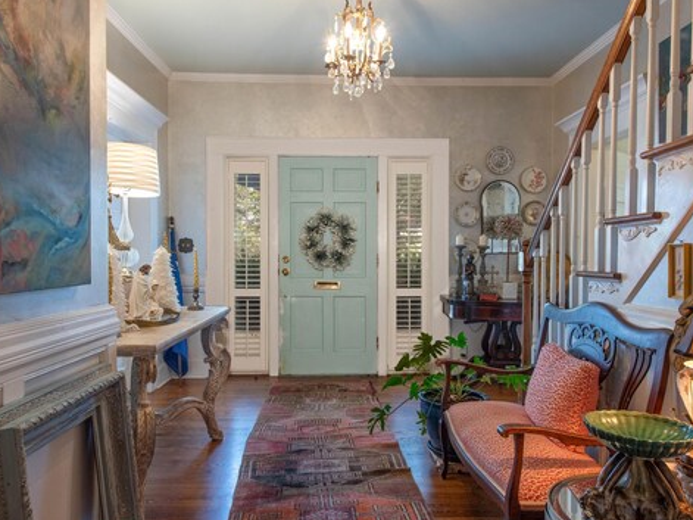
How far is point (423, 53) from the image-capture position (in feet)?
13.9

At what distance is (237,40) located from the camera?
401cm

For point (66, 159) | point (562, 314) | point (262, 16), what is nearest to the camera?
point (66, 159)

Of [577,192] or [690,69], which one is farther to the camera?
[577,192]

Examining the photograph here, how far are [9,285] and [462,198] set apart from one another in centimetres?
416

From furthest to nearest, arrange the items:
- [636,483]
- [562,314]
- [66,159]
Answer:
[562,314] > [66,159] > [636,483]

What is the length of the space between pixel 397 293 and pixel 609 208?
2.86 meters

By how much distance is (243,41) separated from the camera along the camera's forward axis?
4.04 m

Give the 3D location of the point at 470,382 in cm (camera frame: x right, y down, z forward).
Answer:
(70, 69, 291)

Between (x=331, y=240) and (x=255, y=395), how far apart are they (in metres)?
1.57

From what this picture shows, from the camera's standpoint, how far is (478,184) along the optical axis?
487cm

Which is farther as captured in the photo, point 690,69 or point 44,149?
point 690,69

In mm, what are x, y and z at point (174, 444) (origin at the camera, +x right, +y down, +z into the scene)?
(-1072, 1146, 3230)

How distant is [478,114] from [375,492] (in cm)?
361

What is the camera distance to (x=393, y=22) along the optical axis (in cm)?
367

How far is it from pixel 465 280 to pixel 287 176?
192 cm

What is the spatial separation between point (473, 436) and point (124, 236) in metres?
2.17

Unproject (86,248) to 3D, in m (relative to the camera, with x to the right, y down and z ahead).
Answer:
(-0.82, -0.04, 1.63)

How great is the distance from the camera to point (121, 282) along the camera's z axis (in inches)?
99.9

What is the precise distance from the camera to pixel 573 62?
4.38 m

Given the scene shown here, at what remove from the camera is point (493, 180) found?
4.88m

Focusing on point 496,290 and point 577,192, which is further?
point 496,290

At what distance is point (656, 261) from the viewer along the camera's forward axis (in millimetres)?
1902
